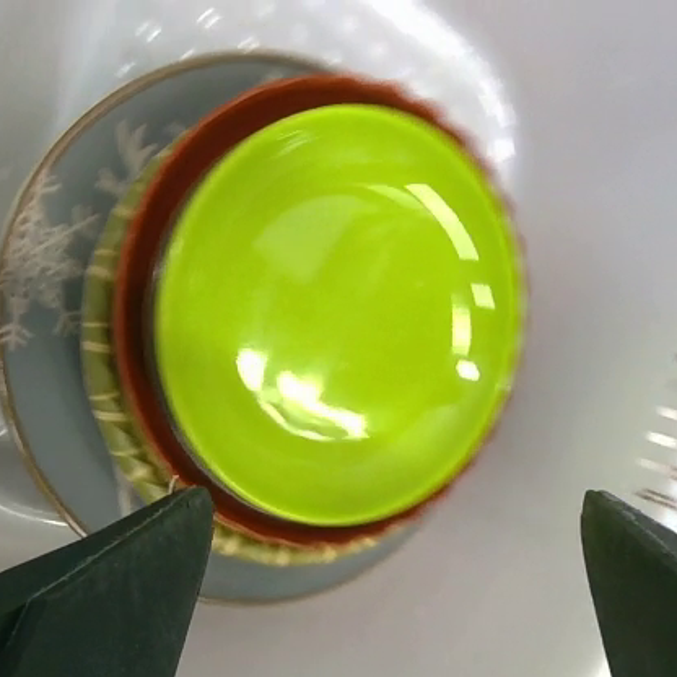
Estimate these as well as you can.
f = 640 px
How far in front of the tool tip does the grey plate at (70, 194) sit along the gripper's axis, ignoring sideways offset, in cm? Write numbers in words.
ten centimetres
Tell me if the tool tip is pointed at the grey plate at (70, 194) with no more than 5 centimetres of miss. (Y/N)
N
Is the gripper to the left of the lime green plate at (342, 292) in the image? (Y/N)
N
I want to know how far the lime green plate at (342, 292) is from the camera. (in cm) Write numbers in words.
twenty-two centimetres
